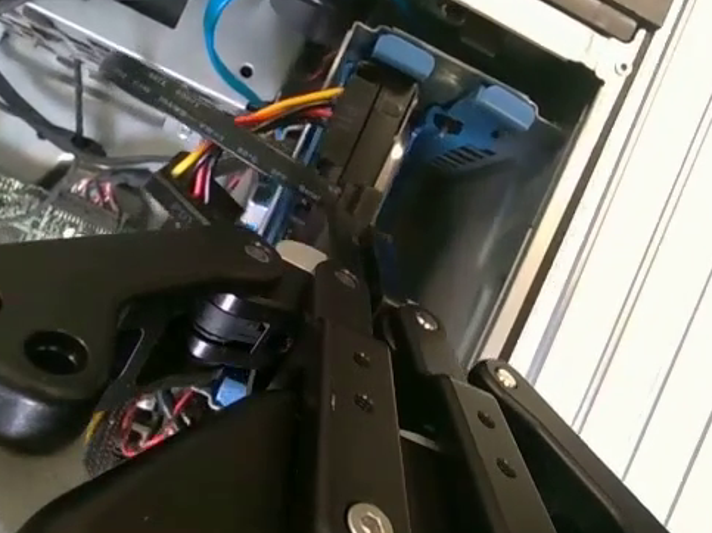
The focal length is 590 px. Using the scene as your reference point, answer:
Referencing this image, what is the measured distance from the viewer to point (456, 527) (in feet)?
0.26

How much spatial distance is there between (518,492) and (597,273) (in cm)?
30.9

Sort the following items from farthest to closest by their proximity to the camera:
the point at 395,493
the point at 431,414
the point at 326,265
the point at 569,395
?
the point at 569,395, the point at 326,265, the point at 431,414, the point at 395,493

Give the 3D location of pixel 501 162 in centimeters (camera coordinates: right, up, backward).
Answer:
(5.3, 3.8, -21.6)

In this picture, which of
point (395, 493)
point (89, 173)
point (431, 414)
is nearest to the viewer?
point (395, 493)

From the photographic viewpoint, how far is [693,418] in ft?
1.24

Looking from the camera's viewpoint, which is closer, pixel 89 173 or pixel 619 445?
pixel 89 173

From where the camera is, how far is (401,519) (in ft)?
0.22

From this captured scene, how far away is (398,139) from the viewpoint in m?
0.17

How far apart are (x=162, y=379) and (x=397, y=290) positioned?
5.7 cm

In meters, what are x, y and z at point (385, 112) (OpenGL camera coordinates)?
(0.008, 0.043, -0.163)

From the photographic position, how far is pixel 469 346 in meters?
0.18

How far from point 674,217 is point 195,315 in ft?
1.15

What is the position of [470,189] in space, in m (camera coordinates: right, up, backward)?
(0.046, 0.031, -0.235)

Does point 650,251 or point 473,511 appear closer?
point 473,511

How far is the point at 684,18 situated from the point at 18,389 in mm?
414

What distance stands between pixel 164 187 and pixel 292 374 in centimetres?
7.5

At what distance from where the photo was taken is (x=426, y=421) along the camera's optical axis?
0.10 metres

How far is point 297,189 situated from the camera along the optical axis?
148 millimetres

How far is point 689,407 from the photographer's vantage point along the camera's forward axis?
14.78 inches

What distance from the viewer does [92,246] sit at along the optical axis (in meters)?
0.09

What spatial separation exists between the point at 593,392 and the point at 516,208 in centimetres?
21.9

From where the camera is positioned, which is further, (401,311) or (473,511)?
(401,311)
